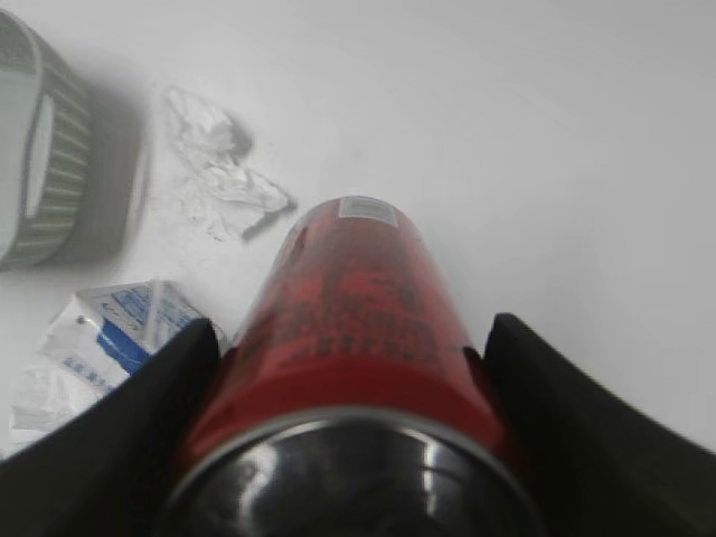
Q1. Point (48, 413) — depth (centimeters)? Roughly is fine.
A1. 36

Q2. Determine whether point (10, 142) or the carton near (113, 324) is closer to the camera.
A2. carton near (113, 324)

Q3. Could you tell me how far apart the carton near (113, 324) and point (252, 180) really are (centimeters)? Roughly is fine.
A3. 13

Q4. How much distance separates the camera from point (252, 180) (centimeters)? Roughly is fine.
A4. 37

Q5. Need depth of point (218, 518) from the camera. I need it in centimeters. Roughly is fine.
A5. 8

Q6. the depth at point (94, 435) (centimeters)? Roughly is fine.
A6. 8

